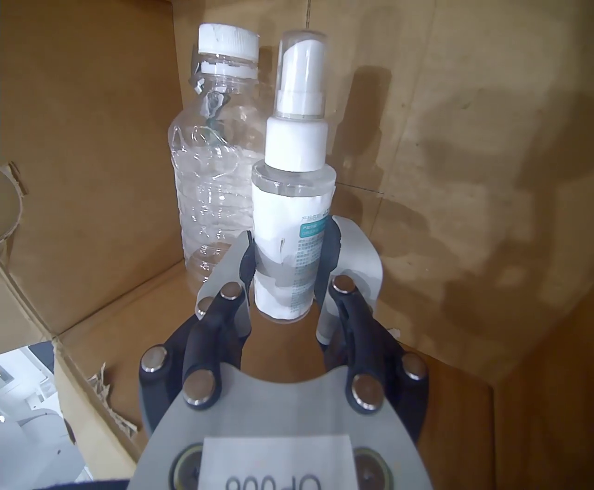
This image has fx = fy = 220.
<question>Between the spot at [264, 228] and the spot at [374, 100], how far is it (m)?</question>
<answer>Approximately 0.086 m.</answer>
<question>Does the spot at [205, 12] sit beyond the 0.09 m mark from the camera? Write 1 for yes and 0 for no.</question>
<answer>1</answer>
<question>How much larger is the depth of the spot at [147, 39] than that of the spot at [111, 425] (m)?</question>
<answer>0.023 m more distance.</answer>
<question>Guess how far the spot at [297, 191] is from the lens. (in m)</question>
<answer>The camera is 0.087 m from the spot at [297, 191].</answer>
<question>Distance of the spot at [101, 276] from the lens (m)?</question>
<answer>Approximately 0.172 m.</answer>
<question>How far is it from the spot at [205, 12] over to the spot at [101, 276] (m)?</question>
<answer>roughly 0.206 m</answer>
<question>How far does the spot at [374, 100] lie from the point of view of this shot (m)?</question>
<answer>Estimated at 0.110 m.</answer>
<question>Could you estimate how far the spot at [264, 228] is from the camera (m)?</question>
<answer>The depth is 0.102 m.</answer>
